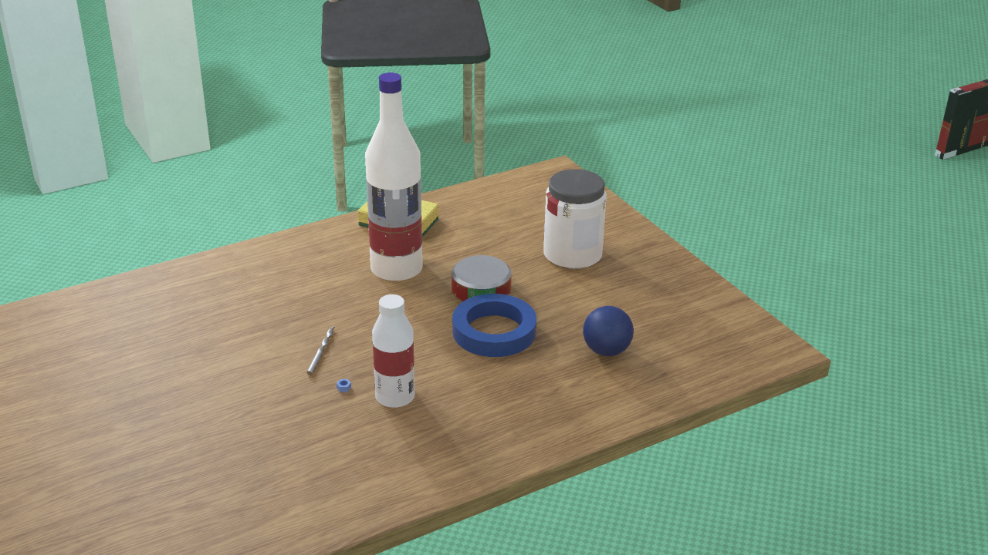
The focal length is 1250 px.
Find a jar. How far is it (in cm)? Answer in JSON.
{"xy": [574, 219], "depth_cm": 178.0}
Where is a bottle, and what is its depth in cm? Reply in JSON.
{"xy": [394, 190], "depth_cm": 171.9}
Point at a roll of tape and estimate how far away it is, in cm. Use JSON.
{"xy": [494, 341], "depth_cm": 164.3}
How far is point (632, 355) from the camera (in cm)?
166.1
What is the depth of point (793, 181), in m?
3.63
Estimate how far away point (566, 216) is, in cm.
178.0
